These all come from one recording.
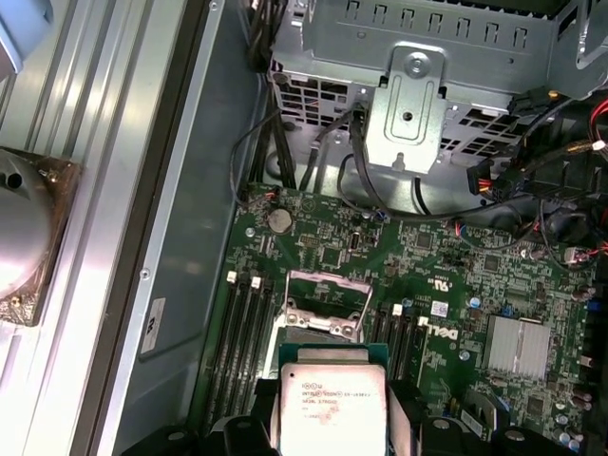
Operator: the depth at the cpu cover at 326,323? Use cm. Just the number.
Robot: 30
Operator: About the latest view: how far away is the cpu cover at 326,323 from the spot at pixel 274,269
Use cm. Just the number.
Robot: 6
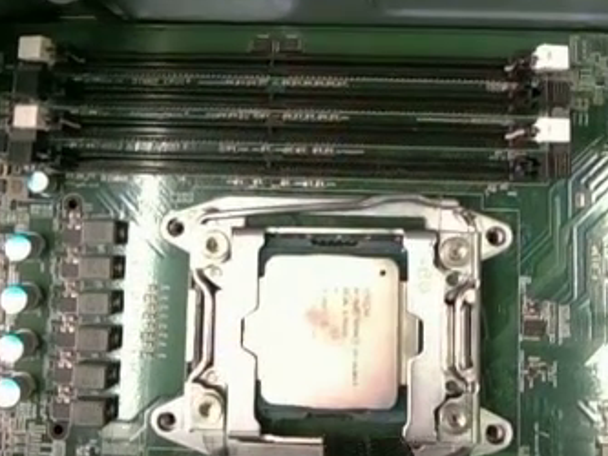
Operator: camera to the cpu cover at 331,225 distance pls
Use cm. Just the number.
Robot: 21
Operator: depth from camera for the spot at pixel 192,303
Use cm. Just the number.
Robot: 21
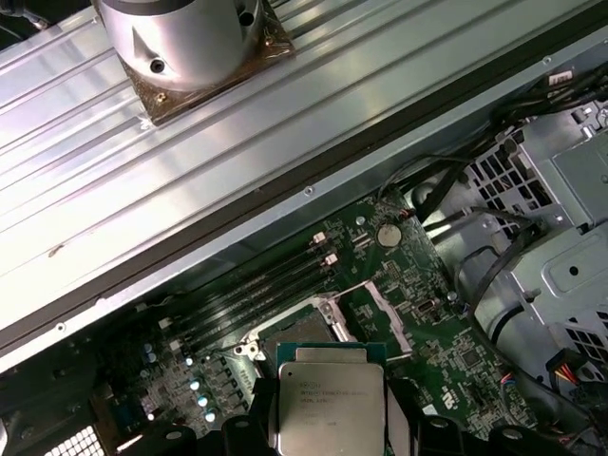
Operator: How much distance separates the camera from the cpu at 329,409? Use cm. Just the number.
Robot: 15
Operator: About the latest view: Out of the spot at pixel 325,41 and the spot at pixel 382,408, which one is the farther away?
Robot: spot at pixel 325,41
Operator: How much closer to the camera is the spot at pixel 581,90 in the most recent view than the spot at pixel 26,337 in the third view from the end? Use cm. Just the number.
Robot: 12
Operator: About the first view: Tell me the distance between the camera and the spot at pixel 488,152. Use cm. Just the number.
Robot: 32
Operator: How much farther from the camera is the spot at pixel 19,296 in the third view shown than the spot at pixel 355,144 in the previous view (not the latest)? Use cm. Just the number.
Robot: 14
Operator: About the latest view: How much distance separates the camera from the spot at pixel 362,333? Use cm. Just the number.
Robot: 32
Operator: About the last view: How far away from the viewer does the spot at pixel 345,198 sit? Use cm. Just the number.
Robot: 30
